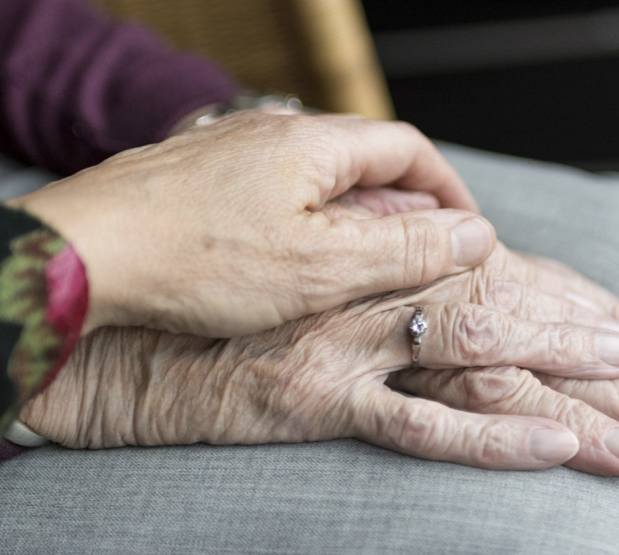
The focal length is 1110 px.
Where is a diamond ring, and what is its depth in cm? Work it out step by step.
Pixel: (416, 334)
Edges: (415, 369), (419, 306)
Span in pixels = √((419 - 415)² + (369 - 306)²) = 63 px
Real span ≈ 1.8 cm
Depth = focal length · real span / span in pixels = 1110 · 1.8 / 63 = 31.7 cm
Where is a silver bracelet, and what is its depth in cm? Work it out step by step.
Pixel: (250, 104)
Edges: (193, 122), (298, 97)
Span in pixels = √((298 - 193)² + (122 - 97)²) = 108 px
Real span ≈ 4.1 cm
Depth = focal length · real span / span in pixels = 1110 · 4.1 / 108 = 42.1 cm
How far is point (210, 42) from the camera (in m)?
0.543
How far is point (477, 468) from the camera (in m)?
0.305
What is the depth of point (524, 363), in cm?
32.6
